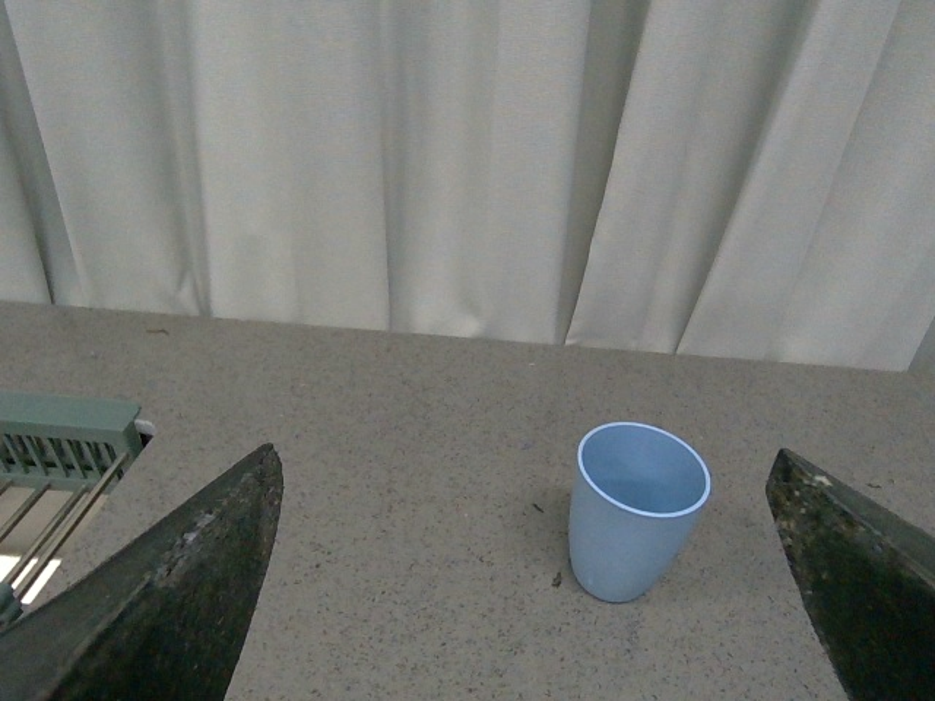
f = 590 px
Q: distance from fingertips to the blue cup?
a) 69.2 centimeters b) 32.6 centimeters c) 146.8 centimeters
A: b
